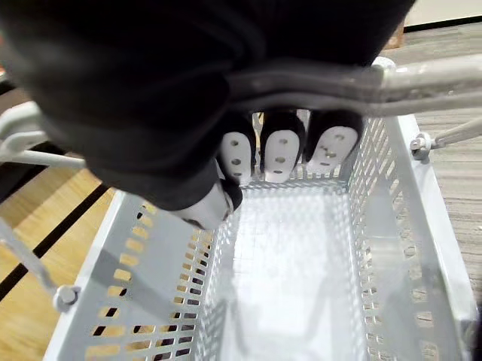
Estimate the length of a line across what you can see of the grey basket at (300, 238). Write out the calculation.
True size ≈ 24.5 cm
Edge pixels: (96, 238), (454, 238)
Size in pixels = 454 - 96 = 358 px
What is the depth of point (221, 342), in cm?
31.5
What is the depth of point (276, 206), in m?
0.40
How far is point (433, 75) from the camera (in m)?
0.06
